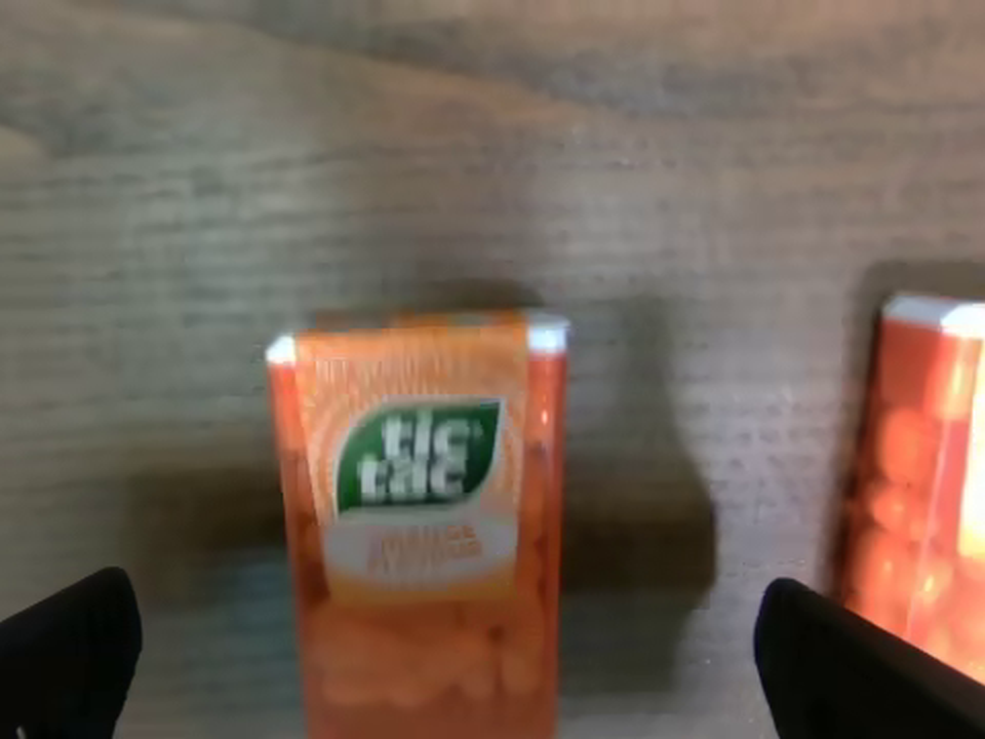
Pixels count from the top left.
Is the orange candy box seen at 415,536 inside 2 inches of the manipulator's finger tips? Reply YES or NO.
YES
